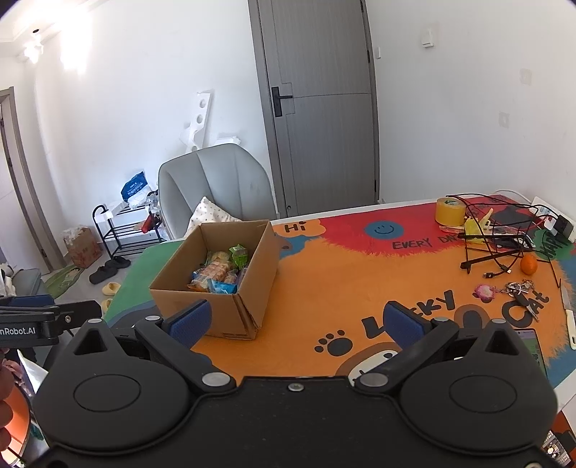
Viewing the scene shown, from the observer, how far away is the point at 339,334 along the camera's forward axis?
1.250 feet

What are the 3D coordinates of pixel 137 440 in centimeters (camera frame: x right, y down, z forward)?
(-2.9, 3.7, 3.2)

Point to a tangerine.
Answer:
(528,265)

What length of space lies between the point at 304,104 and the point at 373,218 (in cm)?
151.4

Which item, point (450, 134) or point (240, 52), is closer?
point (450, 134)

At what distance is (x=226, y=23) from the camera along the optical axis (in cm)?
146.6

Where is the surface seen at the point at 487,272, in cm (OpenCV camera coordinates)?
(38.3, 6.8, 43.4)

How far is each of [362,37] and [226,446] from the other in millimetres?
2276

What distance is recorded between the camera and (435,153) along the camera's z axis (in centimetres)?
123.3

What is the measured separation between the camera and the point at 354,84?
1790 mm

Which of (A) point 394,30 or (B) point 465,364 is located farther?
(A) point 394,30

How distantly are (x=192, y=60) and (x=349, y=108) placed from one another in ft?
4.16

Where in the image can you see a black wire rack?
(500, 234)

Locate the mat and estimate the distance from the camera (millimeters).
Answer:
[324,288], 474 millimeters

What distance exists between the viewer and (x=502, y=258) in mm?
457

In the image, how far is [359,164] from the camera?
212.2 centimetres

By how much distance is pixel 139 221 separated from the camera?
6.897 ft

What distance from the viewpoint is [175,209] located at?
945 millimetres

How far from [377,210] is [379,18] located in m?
1.61
